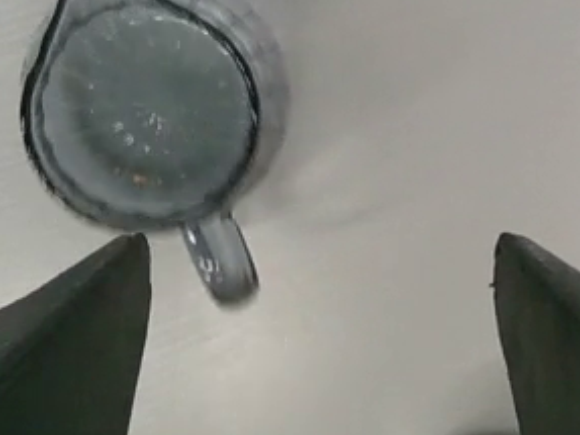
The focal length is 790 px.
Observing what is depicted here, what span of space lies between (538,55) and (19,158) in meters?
0.24

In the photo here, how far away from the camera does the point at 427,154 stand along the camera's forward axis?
0.37 m

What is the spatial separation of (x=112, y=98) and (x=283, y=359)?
6.78 inches

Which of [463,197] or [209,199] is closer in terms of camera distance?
[209,199]

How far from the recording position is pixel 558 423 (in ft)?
0.37

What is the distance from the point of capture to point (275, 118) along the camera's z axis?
1.165 ft

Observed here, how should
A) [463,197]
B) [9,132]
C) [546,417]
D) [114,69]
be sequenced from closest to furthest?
[546,417]
[114,69]
[9,132]
[463,197]

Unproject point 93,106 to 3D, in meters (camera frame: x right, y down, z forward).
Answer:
(-0.063, -0.036, 0.255)

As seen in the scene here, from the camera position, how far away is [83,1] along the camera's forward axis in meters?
0.25

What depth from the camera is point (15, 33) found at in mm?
336

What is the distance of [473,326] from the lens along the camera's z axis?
0.39 m

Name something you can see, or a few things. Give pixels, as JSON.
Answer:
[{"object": "empty glass pitcher", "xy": [150, 118]}]

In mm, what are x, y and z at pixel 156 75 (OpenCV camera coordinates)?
(-44, -47, 256)

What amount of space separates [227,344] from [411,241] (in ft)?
0.32

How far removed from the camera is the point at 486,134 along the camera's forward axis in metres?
0.37

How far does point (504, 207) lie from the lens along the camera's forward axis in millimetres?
376

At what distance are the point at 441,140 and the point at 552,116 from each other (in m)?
0.06

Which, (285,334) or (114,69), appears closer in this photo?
(114,69)
